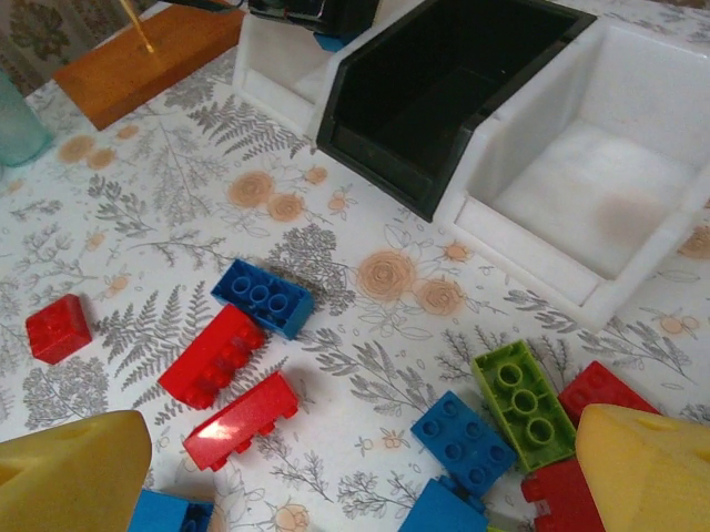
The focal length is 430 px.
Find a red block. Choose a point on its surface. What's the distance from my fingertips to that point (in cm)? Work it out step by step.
Where the fingertips would meet: pixel (363, 430), depth ≈ 9.3 cm
Red block: pixel (227, 431), depth ≈ 23.7 cm
Ahead = object depth - fingertip depth = 23.7 - 9.3 = 14.4 cm
Right of the fingertips ≈ -7.3 cm
Down from the fingertips ≈ 5.6 cm
Total distance = √(ahead² + right² + down²) = √(14.4² + (-7.3)² + 5.6²) = 17.1 cm
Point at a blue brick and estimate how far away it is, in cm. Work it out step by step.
Location: (277, 304)
Edges: (222, 277), (307, 319)
Size in the image = √((307 - 222)² + (319 - 277)²) = 95 px
Physical size ≈ 6.7 cm
Distance from the camera = focal length · physical size / size in the image = 430 · 6.7 / 95 = 30.3 cm
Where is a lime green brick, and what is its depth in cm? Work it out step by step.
Location: (526, 409)
Edges: (497, 421), (553, 391)
Size in the image = √((553 - 497)² + (421 - 391)²) = 64 px
Physical size ≈ 3.5 cm
Distance from the camera = focal length · physical size / size in the image = 430 · 3.5 / 64 = 23.5 cm
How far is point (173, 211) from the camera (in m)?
0.37
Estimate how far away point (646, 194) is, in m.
0.31
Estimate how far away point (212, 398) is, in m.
0.27
